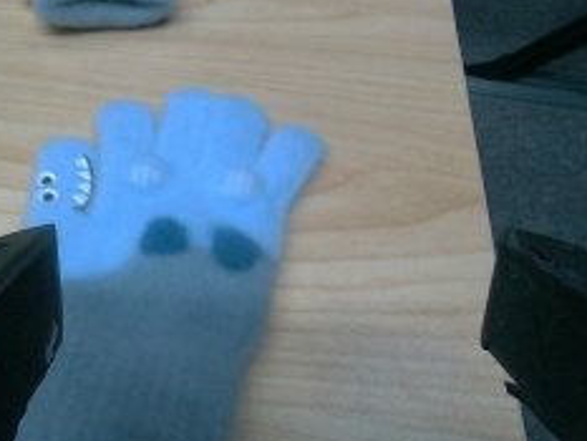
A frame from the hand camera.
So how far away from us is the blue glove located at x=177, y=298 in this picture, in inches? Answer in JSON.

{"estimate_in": 5.2}

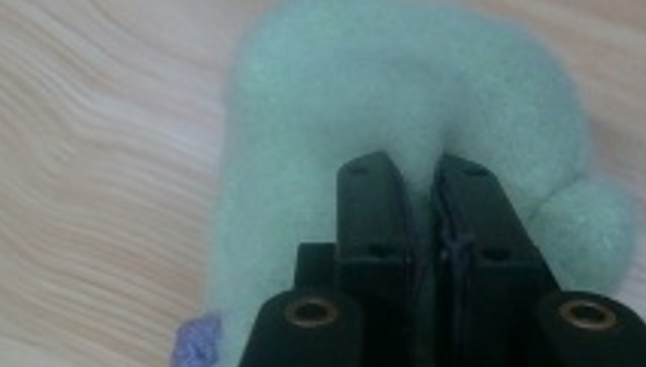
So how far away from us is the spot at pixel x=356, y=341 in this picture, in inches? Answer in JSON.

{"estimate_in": 2.6}

